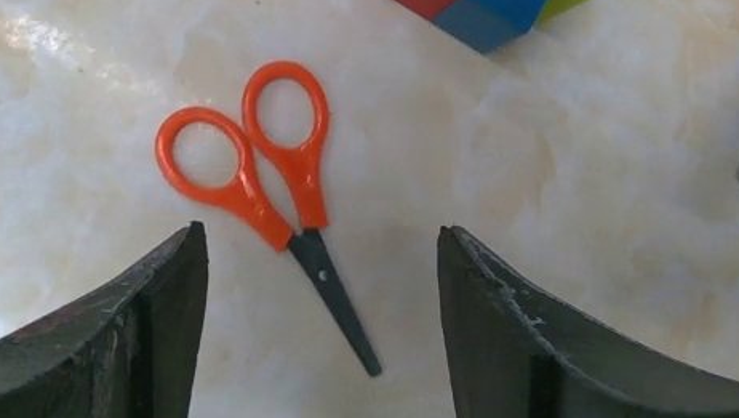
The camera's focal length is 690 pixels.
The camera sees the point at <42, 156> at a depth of 7.1 in.
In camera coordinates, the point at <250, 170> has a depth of 7.4 in.
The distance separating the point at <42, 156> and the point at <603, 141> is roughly 6.3 in.
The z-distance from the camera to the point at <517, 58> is 8.0 in.
